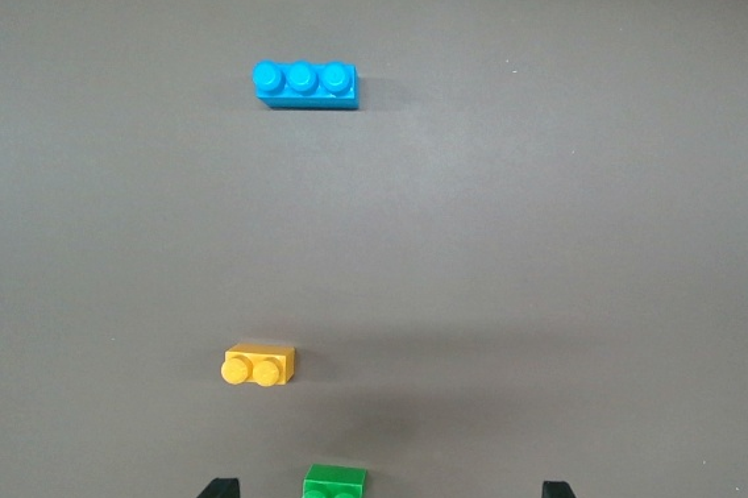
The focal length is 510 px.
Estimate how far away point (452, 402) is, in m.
0.57
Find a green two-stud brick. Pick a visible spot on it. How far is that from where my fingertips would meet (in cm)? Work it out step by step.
Where the fingertips would meet: pixel (393, 492), depth ~ 16.4 cm
Green two-stud brick: pixel (333, 490), depth ~ 54.2 cm
Forward = object depth - fingertip depth = 54.2 - 16.4 = 37.8 cm
Right of the fingertips ~ -8.7 cm
Down from the fingertips ~ 14.1 cm
Distance = sqrt(forward**2 + right**2 + down**2) = sqrt(37.8**2 + (-8.7)**2 + 14.1**2) = 41.3 cm
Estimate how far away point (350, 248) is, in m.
0.54
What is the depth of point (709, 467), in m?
0.58
